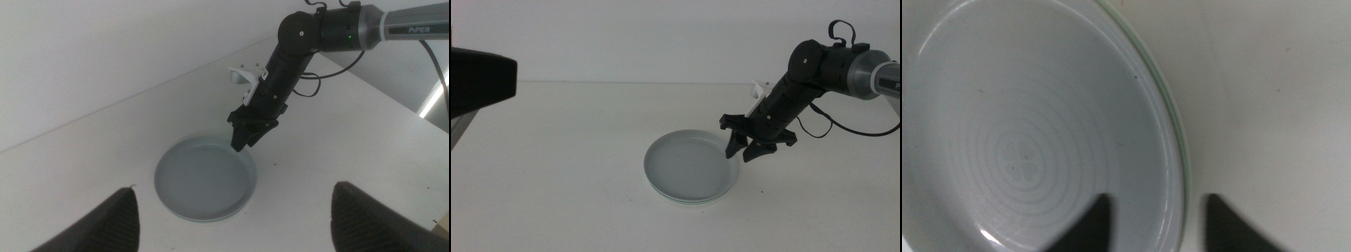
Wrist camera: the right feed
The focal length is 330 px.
the mint green bowl at (1177, 140) side relative to gripper (left/right): right
the mint green bowl at (1177, 140) distance from lens: 6 inches
